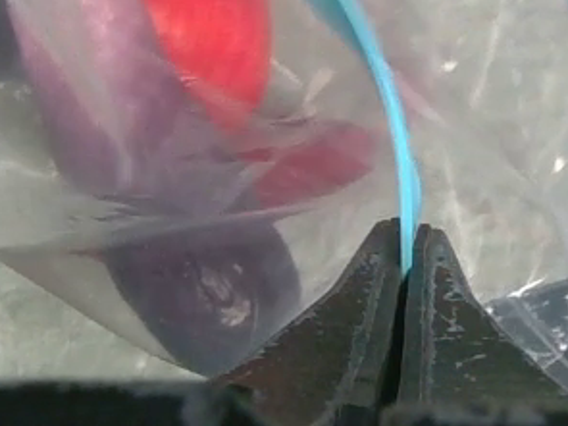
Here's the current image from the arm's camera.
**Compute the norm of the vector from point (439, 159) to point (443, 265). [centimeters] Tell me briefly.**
Straight-line distance, point (439, 159) to point (443, 265): 32.1 centimetres.

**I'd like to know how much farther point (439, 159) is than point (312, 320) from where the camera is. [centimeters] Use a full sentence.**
The front-to-back separation from point (312, 320) back to point (439, 159) is 33.1 centimetres.

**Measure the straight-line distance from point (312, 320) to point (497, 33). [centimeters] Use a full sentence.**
Point (312, 320) and point (497, 33) are 37.3 centimetres apart.

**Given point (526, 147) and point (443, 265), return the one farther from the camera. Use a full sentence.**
Depth comparison of point (526, 147) and point (443, 265): the farther is point (526, 147).

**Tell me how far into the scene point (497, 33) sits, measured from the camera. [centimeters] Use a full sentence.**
Judging by eye, point (497, 33) is 43.8 centimetres from the camera.

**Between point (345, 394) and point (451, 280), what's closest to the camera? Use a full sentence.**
Between point (345, 394) and point (451, 280), the one closer to the camera is point (345, 394).

